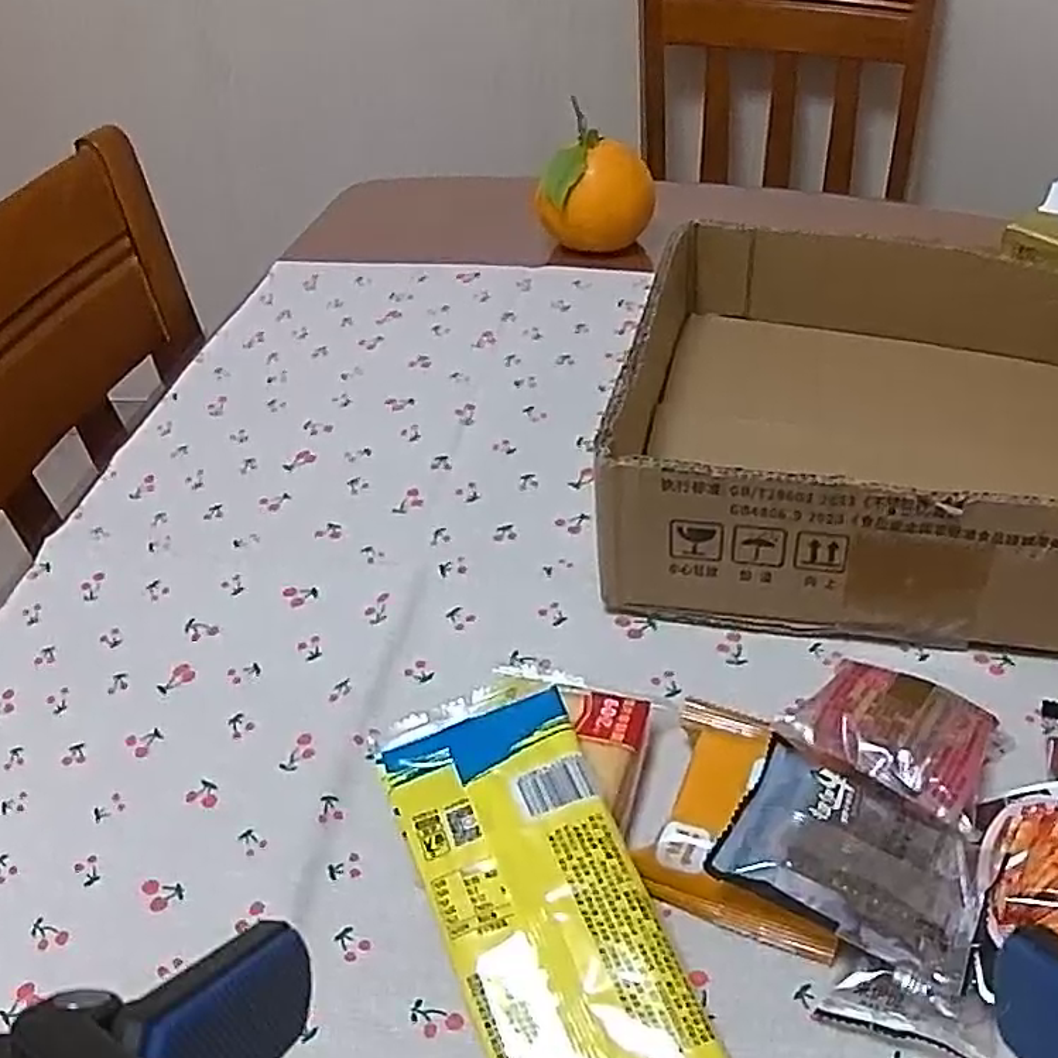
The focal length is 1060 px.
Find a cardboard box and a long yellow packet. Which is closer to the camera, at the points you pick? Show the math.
Cardboard box: pixel (882, 438), depth ≈ 50.8 cm
Long yellow packet: pixel (584, 1006), depth ≈ 29.9 cm
Depths: 29.9 < 50.8
Answer: long yellow packet
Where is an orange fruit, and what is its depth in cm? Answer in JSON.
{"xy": [592, 197], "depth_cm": 63.3}
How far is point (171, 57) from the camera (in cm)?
127.1
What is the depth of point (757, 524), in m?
0.392
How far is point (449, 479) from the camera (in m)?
0.498
